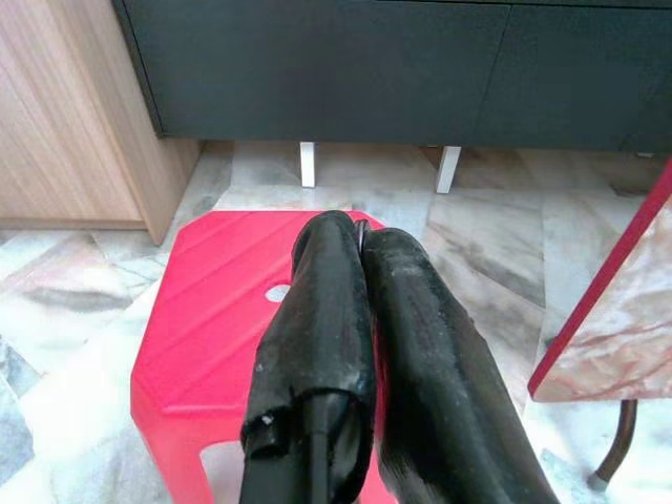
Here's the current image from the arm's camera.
Q: Distance from camera to the stool @ [227, 316]: does it exceed 550 mm?
A. No B. Yes
A: A.
Q: How far does the camera sit from the spot at pixel [273, 125]?
A. 1686 mm B. 1016 mm
A: B.
Q: Which of these is closer to the viewer: the spot at pixel [195, 111] or the spot at pixel [66, 107]?
A. the spot at pixel [66, 107] B. the spot at pixel [195, 111]
A: A.
Q: Where along the depth axis is the spot at pixel [368, 87], counting from the camera?
A. 942 mm B. 465 mm
A: A.
Q: What's the distance from my viewpoint to the spot at pixel [71, 274]?
A. 1763 mm B. 344 mm C. 594 mm D. 1023 mm
A: D.
Q: Camera-to-spot at pixel [80, 341] range?
A. 1730 mm B. 243 mm C. 467 mm D. 899 mm
A: D.
Q: How far back from the lens is the spot at pixel [117, 336]?
A. 433 mm B. 908 mm
A: B.
